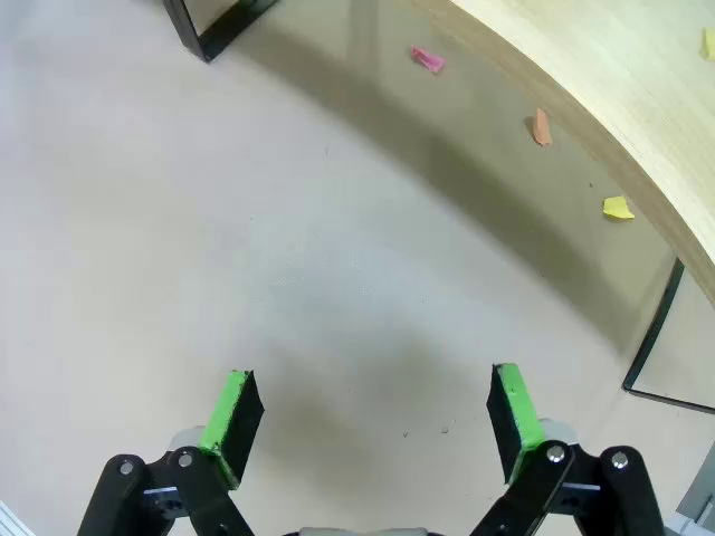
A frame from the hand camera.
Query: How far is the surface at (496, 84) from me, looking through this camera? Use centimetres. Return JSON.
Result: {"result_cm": 25.9}
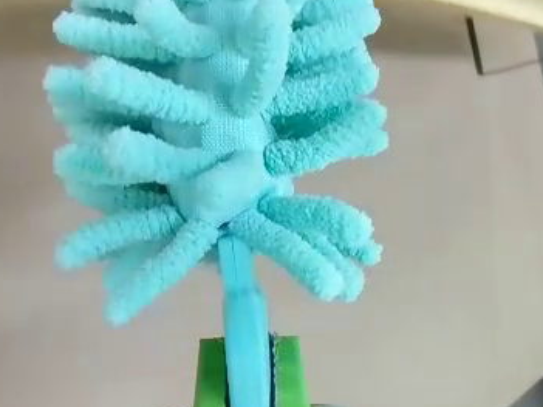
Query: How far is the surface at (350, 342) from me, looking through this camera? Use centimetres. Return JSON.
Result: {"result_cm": 45.8}
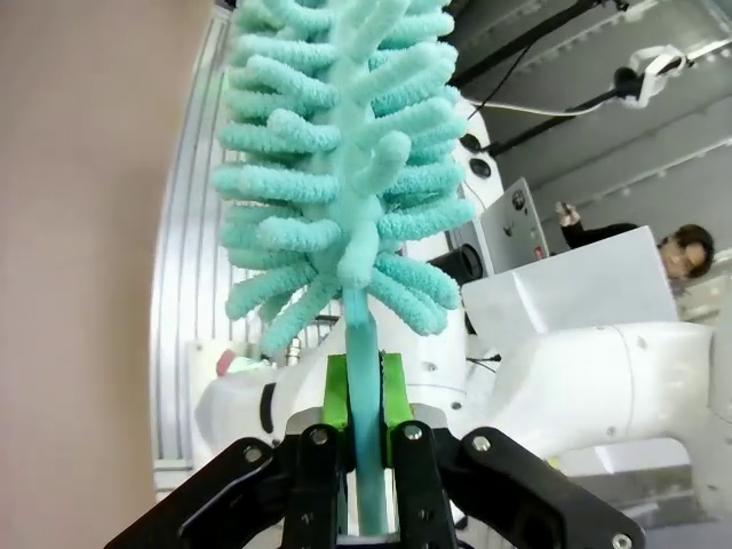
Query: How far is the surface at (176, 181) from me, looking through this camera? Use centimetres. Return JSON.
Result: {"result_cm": 64.2}
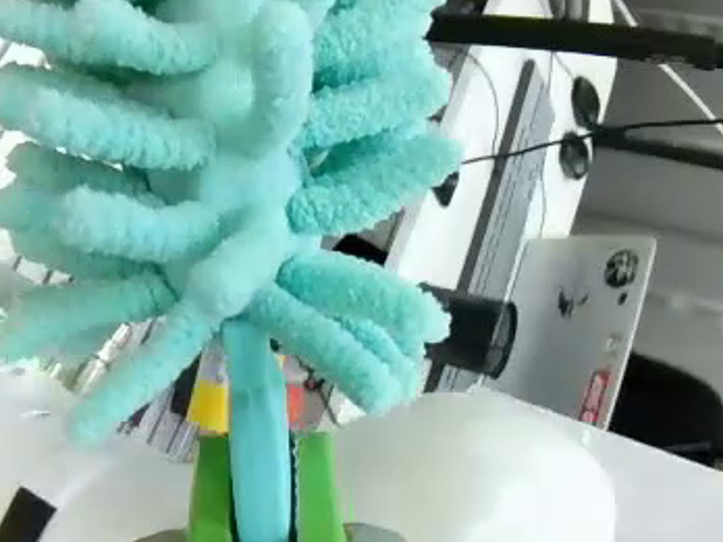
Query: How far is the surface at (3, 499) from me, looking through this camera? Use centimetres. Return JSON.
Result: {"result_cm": 29.5}
